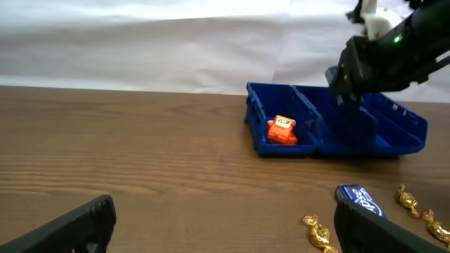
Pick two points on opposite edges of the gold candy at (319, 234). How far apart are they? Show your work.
Physical size ≈ 2.6 cm
Endpoints: (310, 238), (329, 230)
Size in pixels = √((329 − 310)² + (238 − 230)²) = 21 px
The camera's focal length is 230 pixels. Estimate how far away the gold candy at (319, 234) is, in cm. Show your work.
Depth = focal length × physical size ÷ size in pixels = 230 × 2.6 ÷ 21 = 28.5 cm
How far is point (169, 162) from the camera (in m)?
0.37
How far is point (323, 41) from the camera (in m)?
0.57
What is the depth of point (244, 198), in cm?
32.0
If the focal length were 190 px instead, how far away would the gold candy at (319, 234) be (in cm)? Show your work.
Depth = focal length × physical size ÷ size in pixels = 190 × 2.6 ÷ 21 = 23.5 cm
